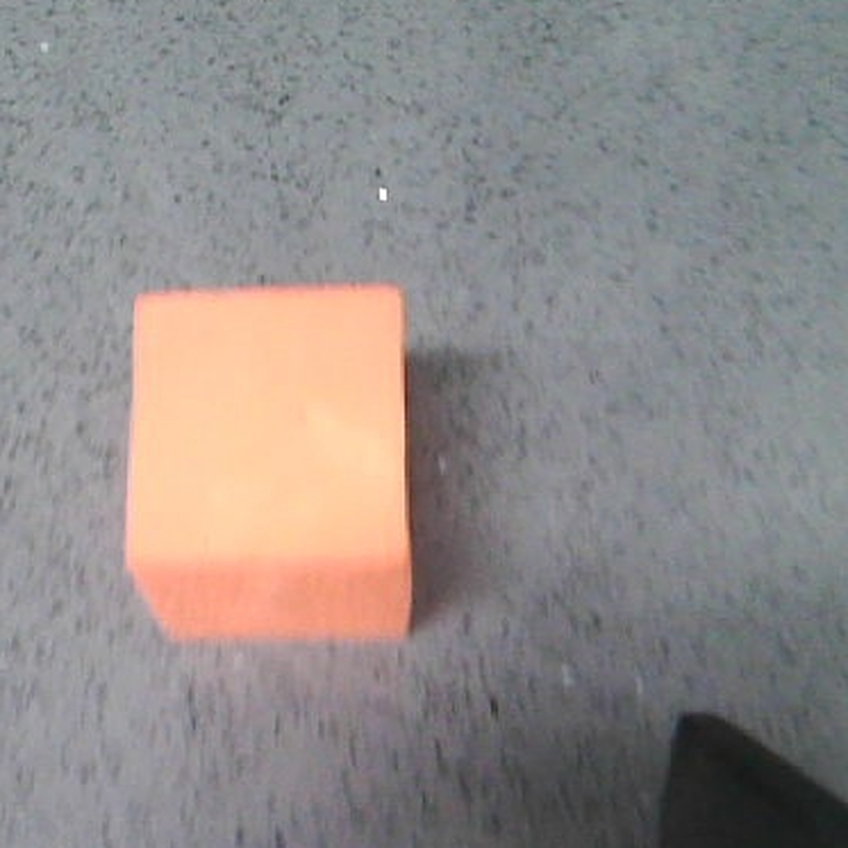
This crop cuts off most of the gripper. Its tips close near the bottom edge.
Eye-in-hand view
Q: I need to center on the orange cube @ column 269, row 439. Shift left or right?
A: My answer: left.
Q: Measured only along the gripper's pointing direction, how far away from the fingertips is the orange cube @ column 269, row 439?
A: 0.126 meters in the pointing direction.
